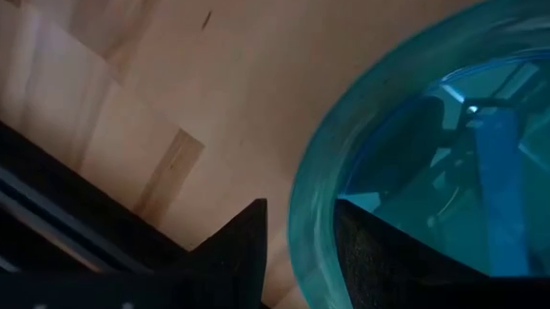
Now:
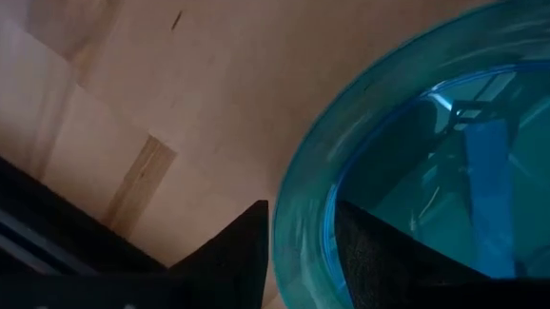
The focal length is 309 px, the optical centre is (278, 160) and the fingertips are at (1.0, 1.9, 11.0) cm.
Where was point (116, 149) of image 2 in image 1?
[148, 143]
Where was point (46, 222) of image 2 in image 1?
[84, 211]
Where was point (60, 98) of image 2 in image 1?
[98, 96]
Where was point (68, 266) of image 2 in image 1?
[105, 252]
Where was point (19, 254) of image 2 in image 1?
[61, 239]
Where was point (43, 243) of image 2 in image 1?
[82, 229]
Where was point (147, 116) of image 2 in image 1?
[176, 111]
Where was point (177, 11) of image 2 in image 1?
[207, 12]
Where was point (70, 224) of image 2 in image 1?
[106, 213]
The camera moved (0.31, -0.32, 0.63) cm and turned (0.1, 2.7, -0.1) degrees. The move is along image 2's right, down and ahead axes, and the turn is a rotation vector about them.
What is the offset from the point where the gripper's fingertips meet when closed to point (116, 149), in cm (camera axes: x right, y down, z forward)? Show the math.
Same point in image 1: (148, 143)
Lens distortion: small
Without the rotation = (148, 143) rotated by (-0.1, -2.7, 0.1) degrees = (131, 143)
Disparity in x = 131 - 116 = 15 px
Pixels from centre = 131 - 278 = -147 px
Depth = (focal length · move right - pixels from centre · move ahead) / disparity = (309 · 0.31 - (-147) · 0.63) / 15 = (95.79 - (-92.61)) / 15 = 188.4 / 15 = 12.6 cm
Right of the camera = (x - centre x) · depth / focal length = (116 - 278) · 12.6 / 309 = -6.6 cm
Down from the camera = (y - centre y) · depth / focal length = (149 - 160) · 12.6 / 309 = -0.4 cm
From the fingertips = (right, down, depth) - fingertips = (-6.6, -0.4, 12.6) - (1.0, 1.9, 11.0) = (-7.6, -2.3, 1.6) cm
Between the fingers? no
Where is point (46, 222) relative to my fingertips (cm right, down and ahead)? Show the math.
Same point in image 1: (84, 211)
Lens distortion: small
Without the rotation = (84, 211) rotated by (-0.1, -2.7, 0.1) degrees = (63, 213)
Disparity in x = 63 - 46 = 17 px
Pixels from centre = 63 - 278 = -215 px
Depth = (focal length · move right - pixels from centre · move ahead) / disparity = (309 · 0.31 - (-215) · 0.63) / 17 = (95.79 - (-135.45)) / 17 = 231.24 / 17 = 13.6 cm
Right of the camera ≈ -10.4 cm
Down from the camera ≈ 2.8 cm
From the fingertips = (right, down, depth) - fingertips = (-10.4, 2.8, 13.6) - (1.0, 1.9, 11.0) = (-11.4, 0.9, 2.6) cm
Between the fingers? no
